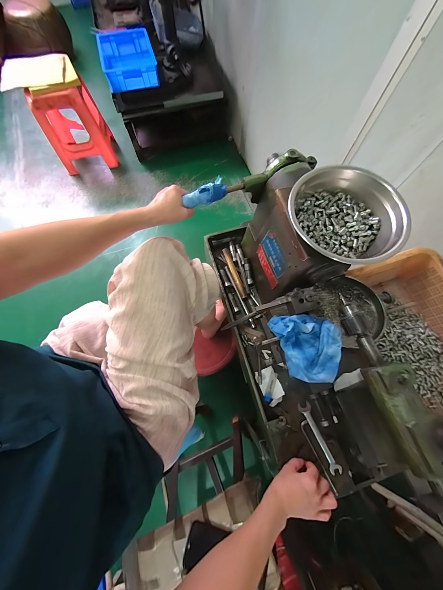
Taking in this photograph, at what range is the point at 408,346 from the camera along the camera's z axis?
1.777ft

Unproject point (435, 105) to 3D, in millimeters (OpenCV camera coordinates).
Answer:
(525, -464, 545)

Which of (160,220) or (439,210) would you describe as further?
(439,210)

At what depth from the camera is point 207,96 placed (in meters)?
1.480

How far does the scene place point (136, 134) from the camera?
170.9cm

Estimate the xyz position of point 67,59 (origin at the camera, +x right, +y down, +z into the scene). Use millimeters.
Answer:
(-887, -1357, 1281)

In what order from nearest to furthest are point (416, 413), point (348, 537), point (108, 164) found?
point (416, 413)
point (348, 537)
point (108, 164)

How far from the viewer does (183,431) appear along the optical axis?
1.356 ft

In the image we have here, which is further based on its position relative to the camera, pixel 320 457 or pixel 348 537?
pixel 348 537

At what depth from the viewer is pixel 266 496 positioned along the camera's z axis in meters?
0.383

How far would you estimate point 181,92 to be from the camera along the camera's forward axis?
1493 mm

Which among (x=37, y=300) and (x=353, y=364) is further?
(x=37, y=300)

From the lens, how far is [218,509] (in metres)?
0.481

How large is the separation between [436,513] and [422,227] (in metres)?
0.642

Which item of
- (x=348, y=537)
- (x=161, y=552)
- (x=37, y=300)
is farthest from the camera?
(x=37, y=300)

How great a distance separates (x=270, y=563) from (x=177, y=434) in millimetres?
344

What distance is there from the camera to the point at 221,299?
36.91 inches

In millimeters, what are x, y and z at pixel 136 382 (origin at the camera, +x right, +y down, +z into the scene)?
(-139, 142, 361)

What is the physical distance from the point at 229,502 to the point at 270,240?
57.6cm

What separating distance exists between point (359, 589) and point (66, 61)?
96.56 inches

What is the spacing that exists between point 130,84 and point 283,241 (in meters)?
1.649

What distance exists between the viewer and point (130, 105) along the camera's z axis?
4.828ft

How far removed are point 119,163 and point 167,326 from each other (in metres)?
1.911
